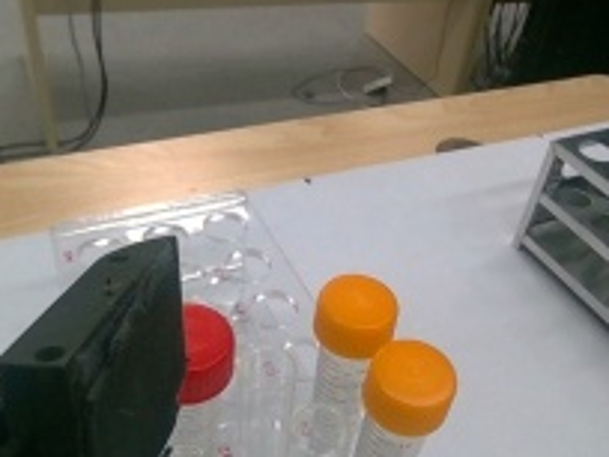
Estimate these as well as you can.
Comparing the spot at pixel (446,344) and the spot at pixel (243,368), the more distant object is the spot at pixel (446,344).
Ranking the spot at pixel (398,434) and the spot at pixel (467,416) by depth, the farther comes out as the spot at pixel (467,416).
The distance between the lens and the spot at pixel (425,177) is 43.2 centimeters.
